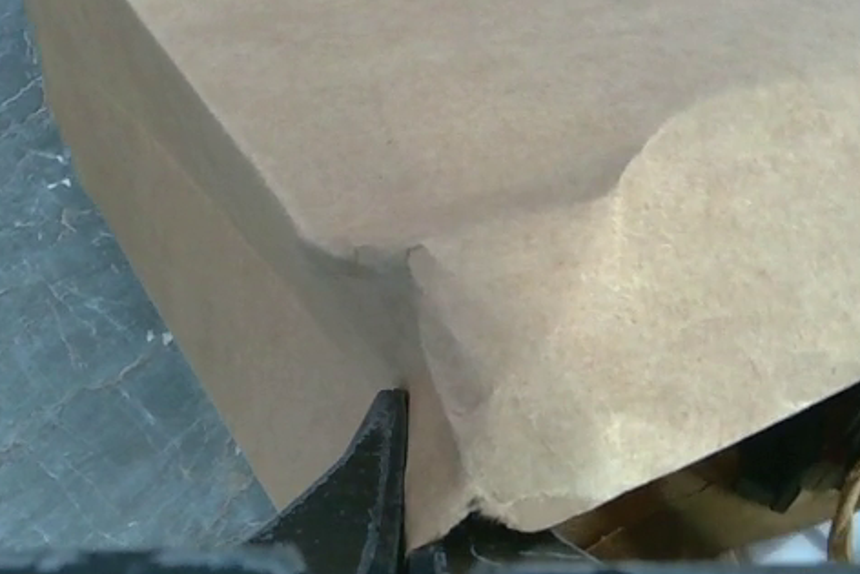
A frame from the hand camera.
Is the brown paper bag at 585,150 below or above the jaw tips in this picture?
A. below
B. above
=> B
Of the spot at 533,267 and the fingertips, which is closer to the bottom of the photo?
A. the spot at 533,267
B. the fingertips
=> B
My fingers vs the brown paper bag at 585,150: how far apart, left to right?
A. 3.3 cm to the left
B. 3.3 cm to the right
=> B
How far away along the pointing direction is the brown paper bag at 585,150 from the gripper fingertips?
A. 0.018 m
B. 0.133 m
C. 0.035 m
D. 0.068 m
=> C
